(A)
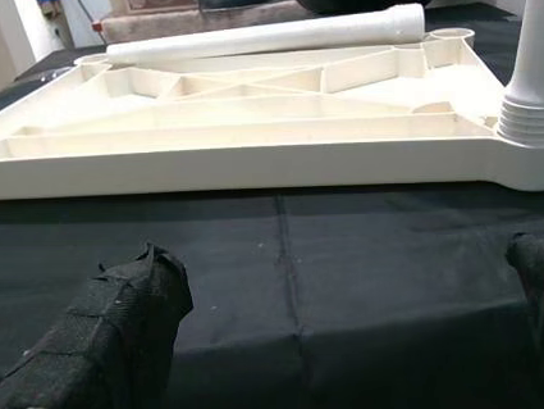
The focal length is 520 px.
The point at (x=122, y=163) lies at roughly 39.4 centimetres from the camera.
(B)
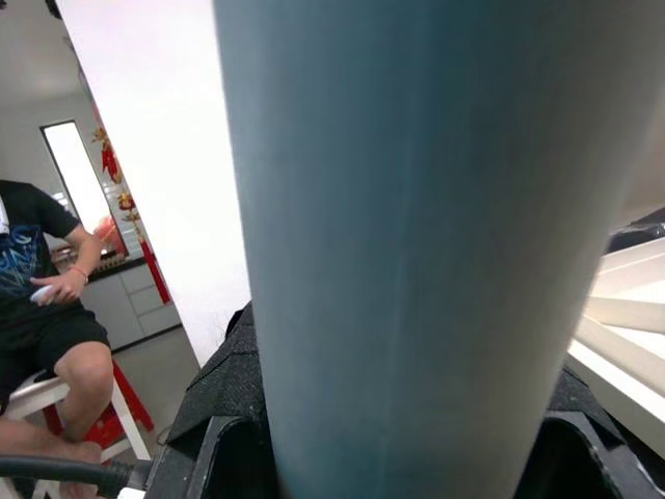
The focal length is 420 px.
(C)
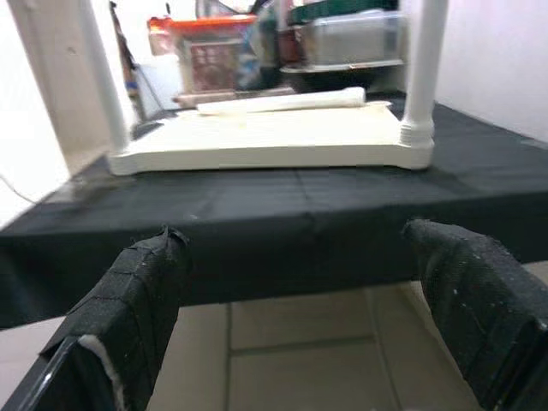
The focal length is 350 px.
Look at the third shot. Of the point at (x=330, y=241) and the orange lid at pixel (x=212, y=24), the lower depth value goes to the point at (x=330, y=241).
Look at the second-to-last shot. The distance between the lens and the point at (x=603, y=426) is 6.4 centimetres.
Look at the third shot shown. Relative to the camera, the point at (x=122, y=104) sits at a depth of 53.7 centimetres.
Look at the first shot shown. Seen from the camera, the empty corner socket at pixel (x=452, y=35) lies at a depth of 63.2 centimetres.
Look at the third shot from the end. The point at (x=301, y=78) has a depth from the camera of 54.7 centimetres.
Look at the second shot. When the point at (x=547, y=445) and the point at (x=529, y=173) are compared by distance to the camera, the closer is the point at (x=529, y=173).
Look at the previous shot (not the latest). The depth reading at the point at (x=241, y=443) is 6.1 centimetres.
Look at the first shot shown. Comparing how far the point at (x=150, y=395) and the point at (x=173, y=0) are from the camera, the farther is the point at (x=173, y=0).
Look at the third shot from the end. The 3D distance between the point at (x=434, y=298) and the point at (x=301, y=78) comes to 34.2 centimetres.
